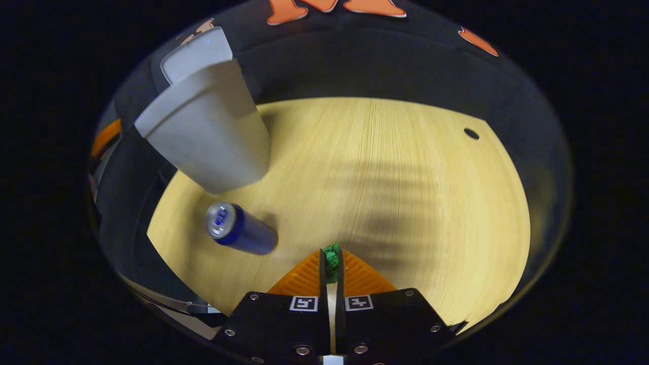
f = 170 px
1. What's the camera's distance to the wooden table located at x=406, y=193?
25.6 cm, roughly.
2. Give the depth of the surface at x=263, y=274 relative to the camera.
Somewhere near 21.8 cm.
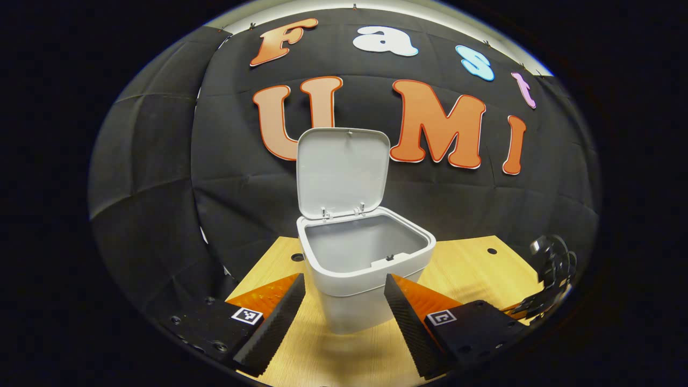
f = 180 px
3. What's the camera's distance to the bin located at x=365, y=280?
21.1 cm, roughly.
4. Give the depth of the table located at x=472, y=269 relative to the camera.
Somewhere near 49.9 cm.
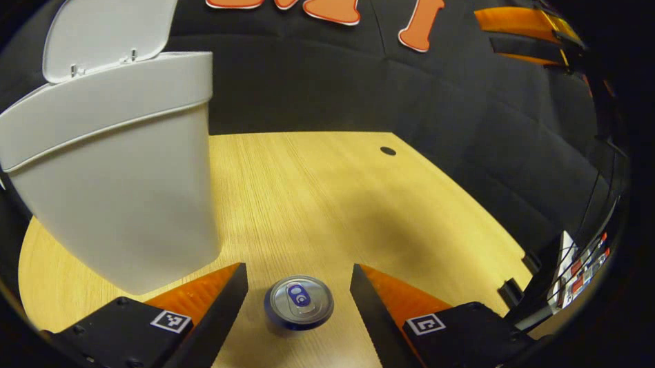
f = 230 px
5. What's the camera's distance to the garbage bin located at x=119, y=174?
11.8 cm, roughly.
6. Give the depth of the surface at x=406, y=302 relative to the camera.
Somewhere near 9.7 cm.
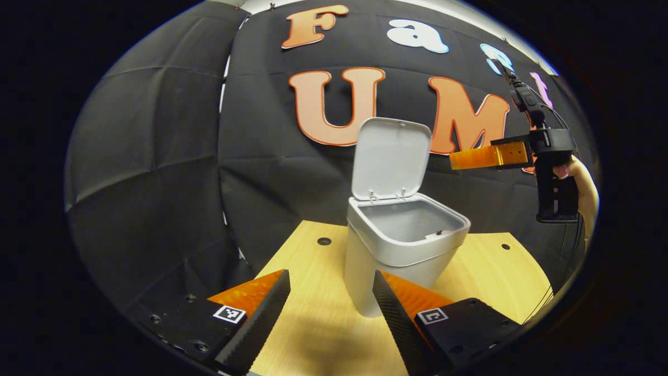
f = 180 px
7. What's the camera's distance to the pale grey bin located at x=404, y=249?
24.2 cm, roughly.
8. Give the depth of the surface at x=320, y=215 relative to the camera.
Somewhere near 83.9 cm.
